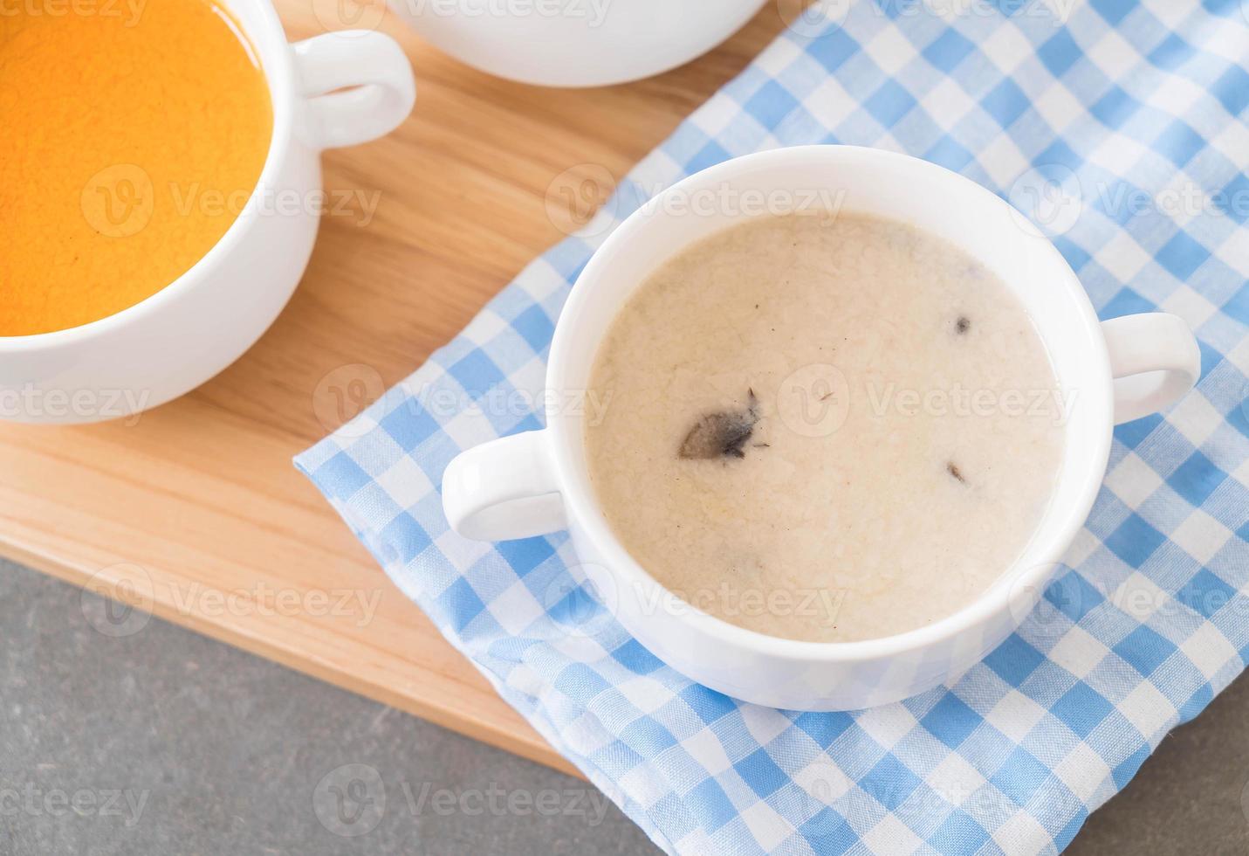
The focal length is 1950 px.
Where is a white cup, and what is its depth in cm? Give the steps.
Pixel: (886, 190)
Opposite edges: (461, 534), (1179, 321)
Span in the image = √((1179 - 461)² + (534 - 321)²) = 749 px
Real span ≈ 15.9 cm
Depth = focal length · real span / span in the image = 1950 · 15.9 / 749 = 41.4 cm
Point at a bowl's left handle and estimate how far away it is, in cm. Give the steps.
Pixel: (504, 489)
Opposite edges: (442, 505), (555, 476)
Span in the image = √((555 - 442)² + (505 - 476)²) = 117 px
Real span ≈ 2.4 cm
Depth = focal length · real span / span in the image = 1950 · 2.4 / 117 = 40.0 cm
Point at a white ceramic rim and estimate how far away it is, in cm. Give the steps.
Pixel: (777, 645)
Opposite edges: (552, 365), (1081, 525)
Span in the image = √((1081 - 552)² + (525 - 365)²) = 553 px
Real span ≈ 11.3 cm
Depth = focal length · real span / span in the image = 1950 · 11.3 / 553 = 39.8 cm
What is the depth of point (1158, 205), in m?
0.49
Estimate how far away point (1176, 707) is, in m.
0.45
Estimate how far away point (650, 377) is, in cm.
43.0
